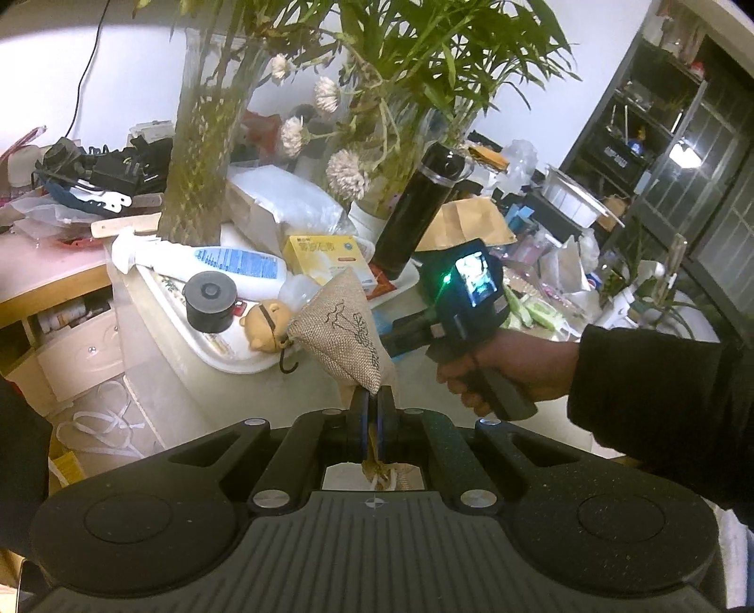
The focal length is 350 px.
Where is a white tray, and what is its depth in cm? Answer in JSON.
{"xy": [226, 352], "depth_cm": 34.3}
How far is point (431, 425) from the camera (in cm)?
9.4
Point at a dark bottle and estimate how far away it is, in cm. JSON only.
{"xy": [441, 167], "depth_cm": 46.3}
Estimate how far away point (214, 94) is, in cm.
27.9
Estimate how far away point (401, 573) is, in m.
0.042
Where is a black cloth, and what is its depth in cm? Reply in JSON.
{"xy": [666, 401], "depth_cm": 21.2}
